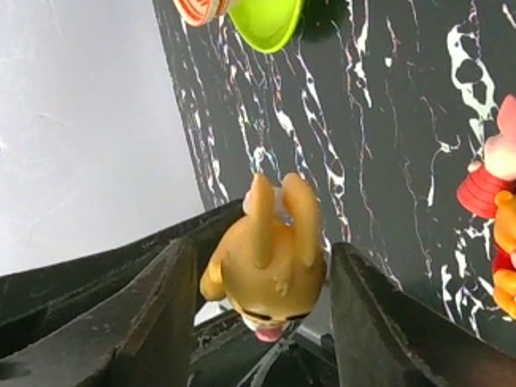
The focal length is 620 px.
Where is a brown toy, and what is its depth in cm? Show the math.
Pixel: (269, 265)
Edge pixels: (243, 317), (312, 189)
Apparent size = √((312 − 243)² + (317 − 189)²) = 145 px
Physical size ≈ 3.2 cm
Distance = focal length × physical size / apparent size = 620 × 3.2 / 145 = 13.7 cm
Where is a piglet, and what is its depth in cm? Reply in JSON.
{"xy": [508, 151], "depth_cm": 24.0}
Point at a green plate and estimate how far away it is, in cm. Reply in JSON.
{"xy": [265, 15], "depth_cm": 43.4}
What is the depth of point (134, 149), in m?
0.780
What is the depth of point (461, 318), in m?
0.327
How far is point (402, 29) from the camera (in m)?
0.310
